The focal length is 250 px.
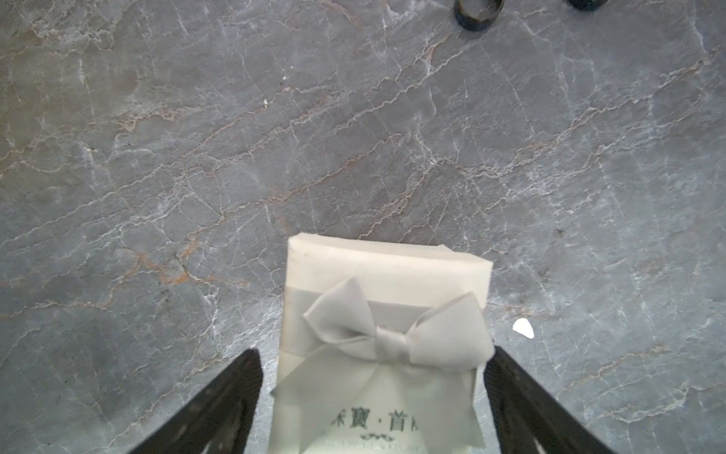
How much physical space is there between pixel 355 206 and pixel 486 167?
0.236 ft

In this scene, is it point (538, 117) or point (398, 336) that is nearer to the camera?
point (398, 336)

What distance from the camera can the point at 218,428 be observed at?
75mm

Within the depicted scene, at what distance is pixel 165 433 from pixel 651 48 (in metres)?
0.242

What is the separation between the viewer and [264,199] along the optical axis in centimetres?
14.0

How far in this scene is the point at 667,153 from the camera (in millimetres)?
132

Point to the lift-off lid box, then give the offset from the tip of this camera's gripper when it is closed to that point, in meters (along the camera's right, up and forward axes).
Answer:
(385, 267), offset (0.006, 0.036, -0.009)

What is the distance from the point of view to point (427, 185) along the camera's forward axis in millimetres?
137

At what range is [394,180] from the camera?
0.451ft

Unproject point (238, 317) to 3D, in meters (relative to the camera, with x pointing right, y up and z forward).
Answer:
(-0.072, -0.051, 0.144)

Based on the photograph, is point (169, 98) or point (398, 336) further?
point (169, 98)

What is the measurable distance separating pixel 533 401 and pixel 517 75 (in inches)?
5.33

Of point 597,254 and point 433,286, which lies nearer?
point 433,286

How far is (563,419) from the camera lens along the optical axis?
64 millimetres

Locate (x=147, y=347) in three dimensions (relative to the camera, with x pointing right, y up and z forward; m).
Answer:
(-0.126, -0.068, 0.147)

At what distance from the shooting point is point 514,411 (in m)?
0.077

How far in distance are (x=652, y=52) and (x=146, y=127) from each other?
26.8 centimetres

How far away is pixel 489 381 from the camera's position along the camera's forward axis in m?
0.094
